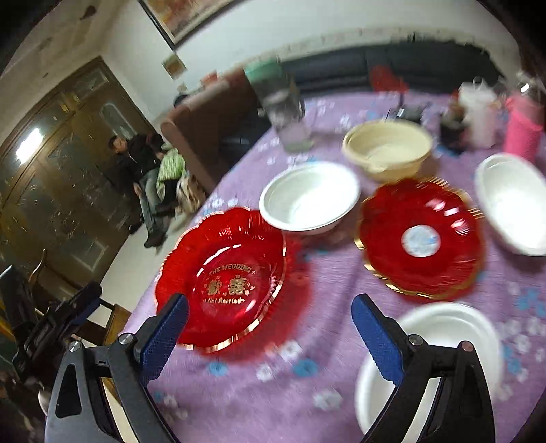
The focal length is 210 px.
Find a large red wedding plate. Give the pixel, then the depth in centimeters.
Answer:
(221,275), 29.5 centimeters

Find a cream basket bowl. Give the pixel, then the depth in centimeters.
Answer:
(389, 150), 30.6 centimeters

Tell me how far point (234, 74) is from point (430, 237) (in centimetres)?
177.4

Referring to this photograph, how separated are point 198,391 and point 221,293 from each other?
0.140 metres

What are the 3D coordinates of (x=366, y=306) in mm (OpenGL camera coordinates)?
(46, -34, -88)

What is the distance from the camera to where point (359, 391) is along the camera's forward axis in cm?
11.1

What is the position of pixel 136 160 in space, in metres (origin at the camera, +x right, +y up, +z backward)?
(-1.452, 0.815, -1.838)

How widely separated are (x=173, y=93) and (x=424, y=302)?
2970mm

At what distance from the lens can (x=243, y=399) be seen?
0.555ft

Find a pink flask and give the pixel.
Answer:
[522,126]

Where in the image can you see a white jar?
(477,112)

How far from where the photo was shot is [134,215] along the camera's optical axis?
2.659m

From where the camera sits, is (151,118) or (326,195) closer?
(326,195)

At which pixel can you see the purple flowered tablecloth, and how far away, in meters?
[334,392], 0.148 meters

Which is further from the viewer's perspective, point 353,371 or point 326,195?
point 326,195

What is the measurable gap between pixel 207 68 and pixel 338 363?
242.3cm

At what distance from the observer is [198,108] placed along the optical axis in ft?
3.684

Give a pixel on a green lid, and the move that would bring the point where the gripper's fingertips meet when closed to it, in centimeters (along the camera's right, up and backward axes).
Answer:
(264,70), offset (-1.1, 33.0, -15.9)

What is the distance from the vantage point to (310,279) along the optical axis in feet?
0.769

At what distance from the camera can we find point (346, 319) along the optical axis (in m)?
0.188

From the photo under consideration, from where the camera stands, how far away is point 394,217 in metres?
0.225

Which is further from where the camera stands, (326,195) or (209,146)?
(209,146)

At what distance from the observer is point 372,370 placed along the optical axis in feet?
0.388
